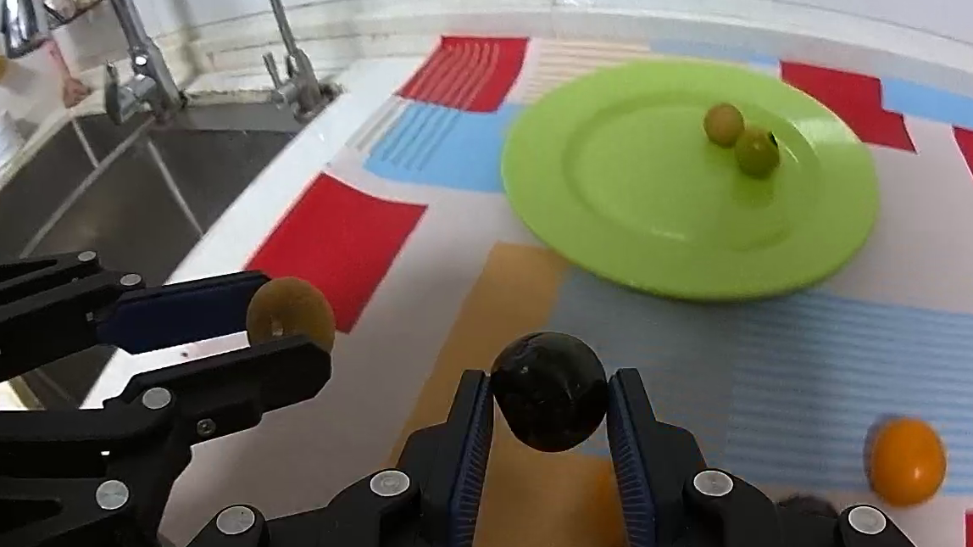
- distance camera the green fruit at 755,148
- around 272mm
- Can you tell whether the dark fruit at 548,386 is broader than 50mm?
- no
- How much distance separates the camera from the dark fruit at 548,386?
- around 110mm
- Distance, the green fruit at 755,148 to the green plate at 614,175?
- around 82mm
